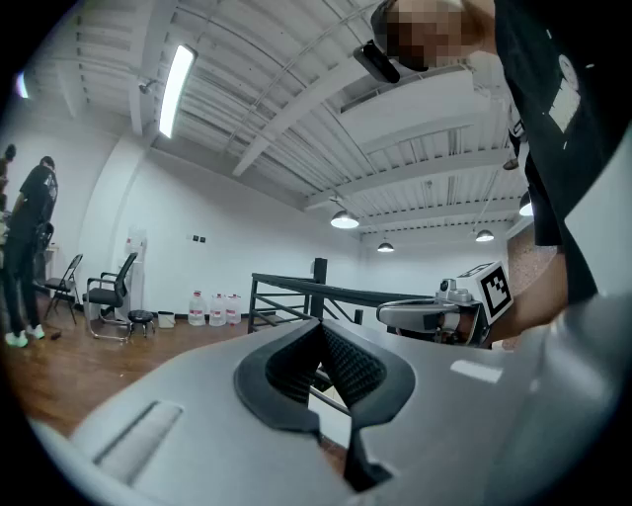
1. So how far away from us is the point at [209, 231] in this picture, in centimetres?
Looks like 219.2 centimetres.
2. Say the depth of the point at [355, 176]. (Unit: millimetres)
2684 millimetres, roughly.
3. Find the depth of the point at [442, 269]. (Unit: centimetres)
The point at [442, 269] sits about 416.6 centimetres away.
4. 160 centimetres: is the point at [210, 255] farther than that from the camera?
Yes
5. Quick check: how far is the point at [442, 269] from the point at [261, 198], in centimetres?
About 579.2 centimetres apart.
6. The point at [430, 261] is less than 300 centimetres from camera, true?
No
